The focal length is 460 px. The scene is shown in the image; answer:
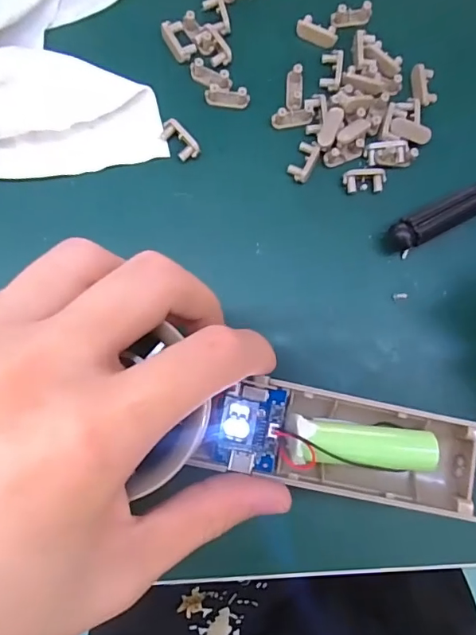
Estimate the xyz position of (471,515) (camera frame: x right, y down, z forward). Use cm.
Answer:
(8.3, 7.0, 16.5)

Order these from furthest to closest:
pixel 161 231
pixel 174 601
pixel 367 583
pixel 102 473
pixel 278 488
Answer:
pixel 367 583 > pixel 174 601 > pixel 161 231 > pixel 278 488 > pixel 102 473

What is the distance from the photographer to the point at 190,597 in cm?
27.4

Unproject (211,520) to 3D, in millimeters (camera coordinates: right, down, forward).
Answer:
(-8, 65, 147)

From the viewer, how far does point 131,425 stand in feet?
0.374

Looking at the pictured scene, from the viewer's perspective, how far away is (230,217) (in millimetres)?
203

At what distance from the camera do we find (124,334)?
0.422ft

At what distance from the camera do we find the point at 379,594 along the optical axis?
0.303 metres

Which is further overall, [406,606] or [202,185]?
[406,606]

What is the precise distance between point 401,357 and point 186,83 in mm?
156

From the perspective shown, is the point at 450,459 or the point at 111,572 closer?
the point at 111,572

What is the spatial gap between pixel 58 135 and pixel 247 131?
0.269 ft

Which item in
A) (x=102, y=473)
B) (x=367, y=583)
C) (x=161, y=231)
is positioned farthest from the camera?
(x=367, y=583)

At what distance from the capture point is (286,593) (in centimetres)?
28.7

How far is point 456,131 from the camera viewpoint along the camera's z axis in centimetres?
21.9

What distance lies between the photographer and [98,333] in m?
0.123

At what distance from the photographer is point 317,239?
0.682 feet

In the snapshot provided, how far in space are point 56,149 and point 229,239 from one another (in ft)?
0.273

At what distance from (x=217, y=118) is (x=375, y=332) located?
4.68 inches

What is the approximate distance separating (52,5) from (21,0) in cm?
1.5

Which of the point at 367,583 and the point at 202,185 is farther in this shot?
the point at 367,583

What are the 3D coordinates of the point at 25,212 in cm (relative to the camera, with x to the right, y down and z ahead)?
(-8.9, -4.4, 19.5)

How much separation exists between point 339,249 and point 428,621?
26.9cm
